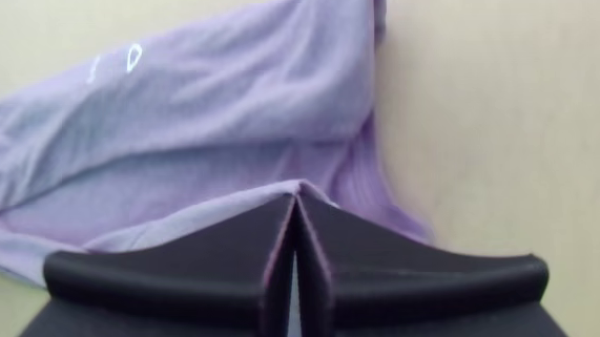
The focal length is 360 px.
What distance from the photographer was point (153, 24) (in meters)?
0.259

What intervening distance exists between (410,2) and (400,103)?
0.069 meters

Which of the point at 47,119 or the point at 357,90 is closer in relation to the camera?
the point at 357,90

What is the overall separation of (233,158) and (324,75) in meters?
0.087

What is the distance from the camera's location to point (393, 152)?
0.217 meters

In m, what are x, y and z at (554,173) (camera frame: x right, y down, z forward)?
(0.162, 0.010, 0.191)

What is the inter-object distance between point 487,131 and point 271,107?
5.21 inches

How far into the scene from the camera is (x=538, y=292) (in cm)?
4.1

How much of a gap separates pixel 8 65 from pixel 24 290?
264 millimetres

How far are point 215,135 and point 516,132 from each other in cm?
18.9

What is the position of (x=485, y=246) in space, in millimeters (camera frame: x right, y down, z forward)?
(115, 53, 203)

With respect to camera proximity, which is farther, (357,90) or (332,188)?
(332,188)

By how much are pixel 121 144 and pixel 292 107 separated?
0.463ft

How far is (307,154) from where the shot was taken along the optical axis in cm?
22.2

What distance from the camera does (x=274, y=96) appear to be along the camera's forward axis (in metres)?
0.201

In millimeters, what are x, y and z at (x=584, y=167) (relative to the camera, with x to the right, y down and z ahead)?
(187, 8, 184)

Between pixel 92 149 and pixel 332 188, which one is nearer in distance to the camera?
pixel 332 188

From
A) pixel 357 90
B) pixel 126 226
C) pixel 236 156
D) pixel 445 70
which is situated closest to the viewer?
pixel 357 90

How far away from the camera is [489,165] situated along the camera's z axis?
0.663 feet

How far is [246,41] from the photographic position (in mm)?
216

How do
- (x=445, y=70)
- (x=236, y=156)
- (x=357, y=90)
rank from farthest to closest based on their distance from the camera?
(x=236, y=156) → (x=445, y=70) → (x=357, y=90)

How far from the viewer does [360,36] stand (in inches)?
6.93

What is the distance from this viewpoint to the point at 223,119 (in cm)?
21.7
